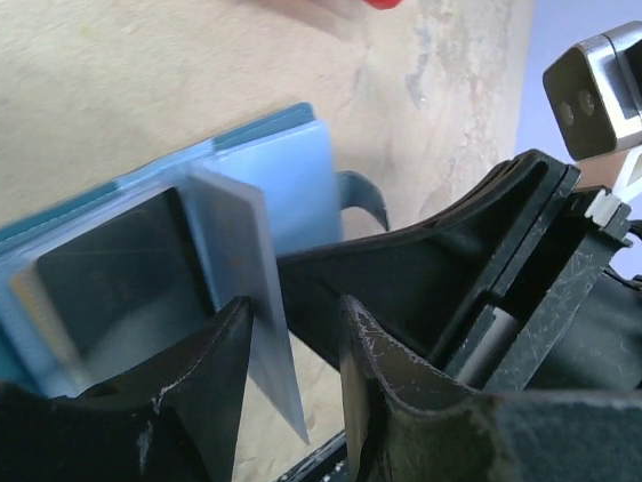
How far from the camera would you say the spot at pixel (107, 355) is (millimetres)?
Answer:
144 mm
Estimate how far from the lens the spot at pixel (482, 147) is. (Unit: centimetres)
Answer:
48.5 cm
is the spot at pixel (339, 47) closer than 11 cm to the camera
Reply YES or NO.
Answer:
NO
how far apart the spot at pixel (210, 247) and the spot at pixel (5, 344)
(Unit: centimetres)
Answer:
6.7 cm
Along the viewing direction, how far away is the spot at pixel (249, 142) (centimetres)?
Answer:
19.0 cm
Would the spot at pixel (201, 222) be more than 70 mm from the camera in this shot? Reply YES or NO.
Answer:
YES
